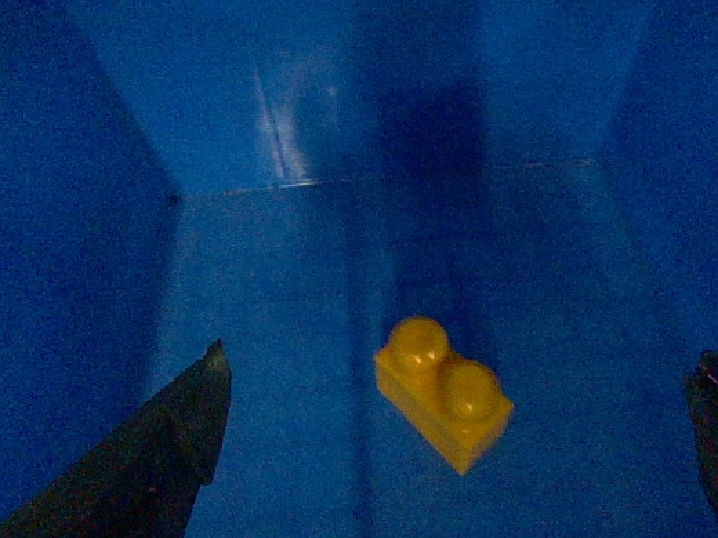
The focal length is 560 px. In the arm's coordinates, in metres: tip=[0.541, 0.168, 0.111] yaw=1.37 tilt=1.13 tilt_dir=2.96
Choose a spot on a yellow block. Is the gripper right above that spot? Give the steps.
Yellow block: pixel (442, 389)
Where the gripper would land: (450, 530)
Error right in the image ~ -0.001 m
Error up in the image ~ 0.048 m
Image right, in the arm's axes = (cos(yaw), sin(yaw)) = (cos(1.37), sin(1.37)) = (0.199, 0.980)
Image up, in the arm's axes = (-sin(yaw), cos(yaw)) = (-0.980, 0.199)
Move = error right * image right + error up * image up = -0.001 * (0.199, 0.980) + 0.048 * (-0.980, 0.199) = (-0.047, 0.009) m
New position = tip + move = (0.541, 0.168) + (-0.047, 0.009) = (0.494, 0.177) m
Length of the move = sqrt((-0.047)**2 + 0.009**2) = 0.048 m
Lined up (within 0.02 m)? 0.048 >= 0.02, so no
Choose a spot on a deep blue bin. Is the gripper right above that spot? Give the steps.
Deep blue bin: pixel (297, 77)
Where the gripper would land: (450, 530)
Error right in the image ~ -0.077 m
Error up in the image ~ 0.241 m
Image right, in the arm's axes = (cos(yaw), sin(yaw)) = (cos(1.37), sin(1.37)) = (0.199, 0.980)
Image up, in the arm's axes = (-sin(yaw), cos(yaw)) = (-0.980, 0.199)
Move = error right * image right + error up * image up = -0.077 * (0.199, 0.980) + 0.241 * (-0.980, 0.199) = (-0.252, -0.028) m
New position = tip + move = (0.541, 0.168) + (-0.252, -0.028) = (0.289, 0.140) m
Length of the move = sqrt((-0.252)**2 + (-0.028)**2) = 0.254 m
Lined up (within 0.02 m)? 0.254 >= 0.02, so no
